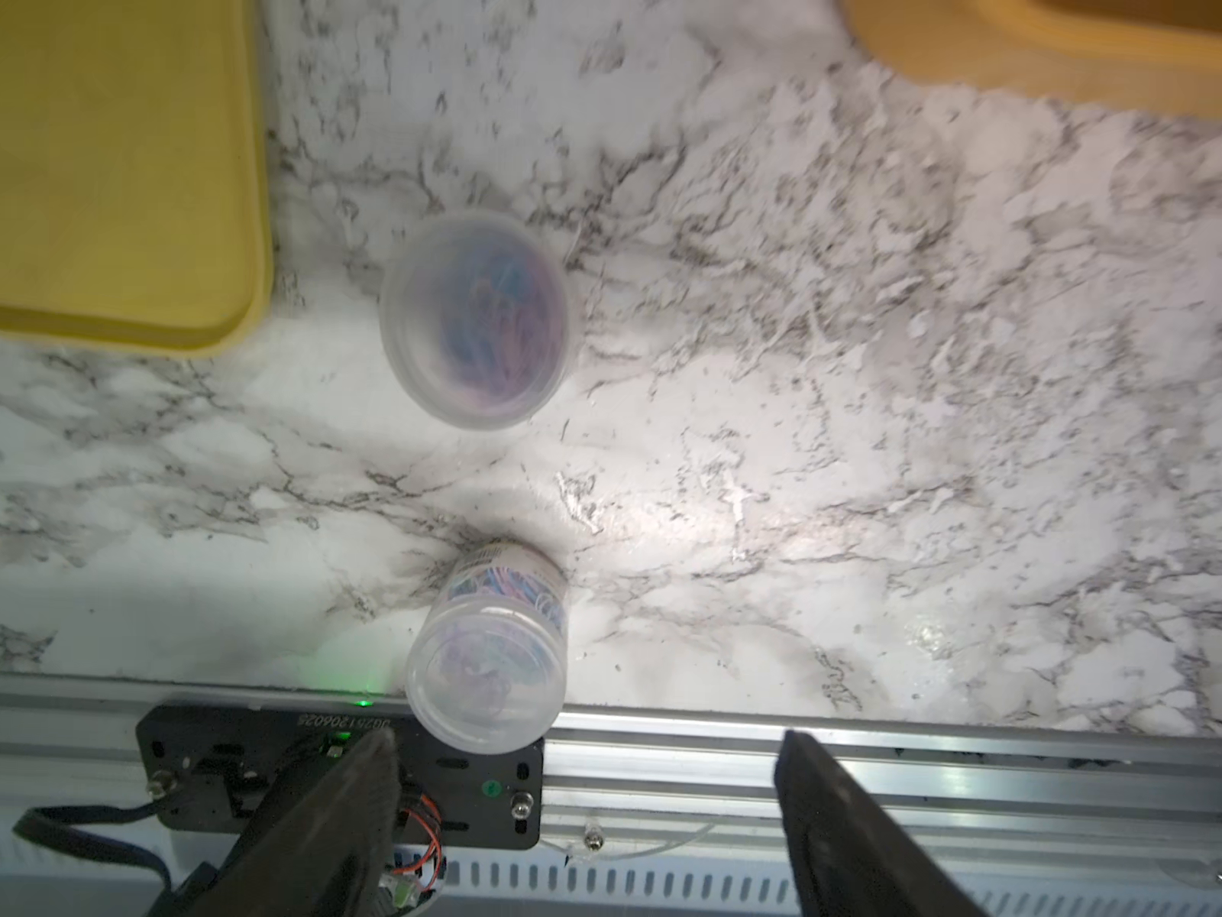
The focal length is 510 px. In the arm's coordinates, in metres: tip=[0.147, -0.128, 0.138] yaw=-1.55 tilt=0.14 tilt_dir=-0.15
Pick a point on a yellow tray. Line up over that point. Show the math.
Yellow tray: pixel (50, 166)
Going straight down, the gripper lands at: (570, 488)
Error right in the picture: about -0.180 m
Error up in the picture: about 0.115 m
Picture right, in the arm's axes = (cos(yaw), sin(yaw)) = (cos(-1.55), sin(-1.55)) = (0.021, -1.000)
Picture up, in the arm's axes = (-sin(yaw), cos(yaw)) = (1.000, 0.021)
Move = error right * picture right + error up * picture up = -0.180 * (0.021, -1.000) + 0.115 * (1.000, 0.021) = (0.111, 0.182) m
Target = tip + move = (0.147, -0.128) + (0.111, 0.182) = (0.258, 0.054) m
Length of the move = sqrt(0.111^2 + 0.182^2) = 0.213 m
Already lined up (within 0.02 m)? 0.213 >= 0.02, so no
